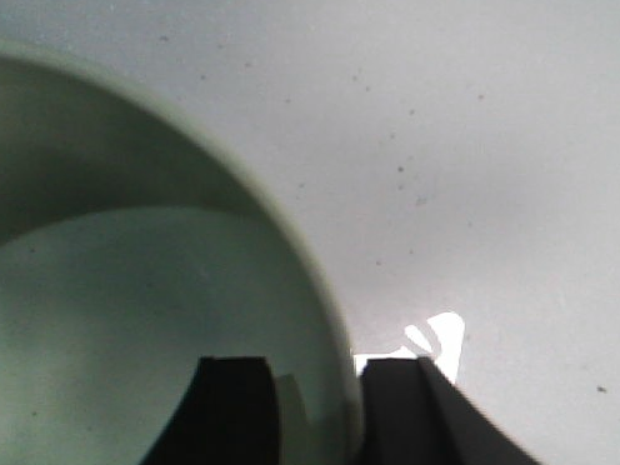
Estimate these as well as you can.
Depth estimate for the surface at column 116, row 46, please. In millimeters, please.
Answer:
149 mm
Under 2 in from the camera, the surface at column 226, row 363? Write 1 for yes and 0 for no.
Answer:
0
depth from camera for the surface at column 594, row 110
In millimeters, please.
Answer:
156 mm
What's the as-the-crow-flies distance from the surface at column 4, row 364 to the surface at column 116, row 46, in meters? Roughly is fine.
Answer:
0.09 m
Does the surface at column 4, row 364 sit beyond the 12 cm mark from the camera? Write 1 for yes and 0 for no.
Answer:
1
